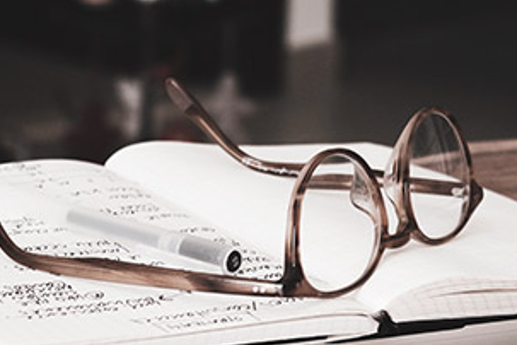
- From this vantage point, how far off is the white pen (m)? Number only.
= 0.760
- How long would the eyeglasses be if I held it up to a ruler (m)? Number only.
= 0.178
